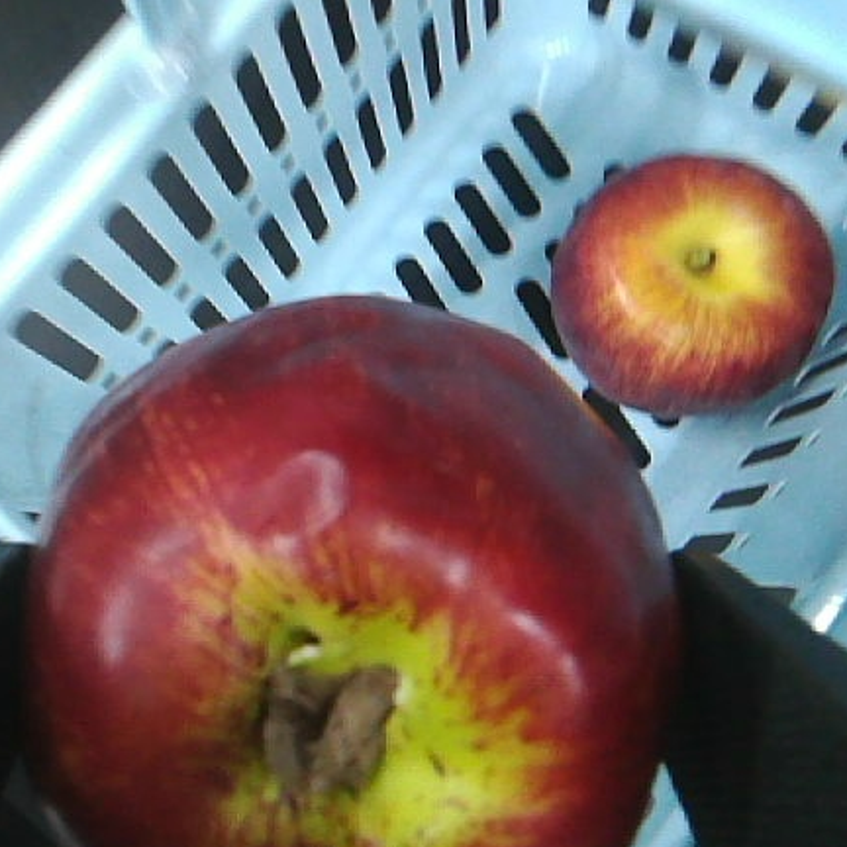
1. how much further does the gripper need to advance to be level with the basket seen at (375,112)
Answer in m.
0.222
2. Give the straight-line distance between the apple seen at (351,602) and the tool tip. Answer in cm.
3.3
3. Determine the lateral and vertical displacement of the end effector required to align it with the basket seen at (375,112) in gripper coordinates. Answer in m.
right 0.007 and up 0.037
